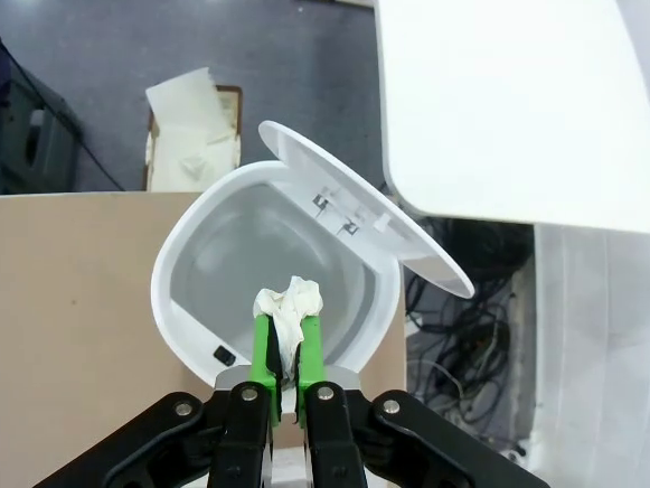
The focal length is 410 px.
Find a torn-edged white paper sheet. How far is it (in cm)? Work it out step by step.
Location: (196, 141)
Edge pixels: (159, 131), (233, 128)
Apparent size = sqrt((233 - 159)**2 + (131 - 128)**2) = 74 px
Physical size ~ 20.0 cm
Depth = focal length * physical size / apparent size = 410 * 20.0 / 74 = 110.8 cm
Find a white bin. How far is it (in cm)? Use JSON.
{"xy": [300, 214], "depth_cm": 25.1}
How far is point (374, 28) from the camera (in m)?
1.386
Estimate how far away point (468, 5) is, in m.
0.451
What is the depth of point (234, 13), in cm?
128.4
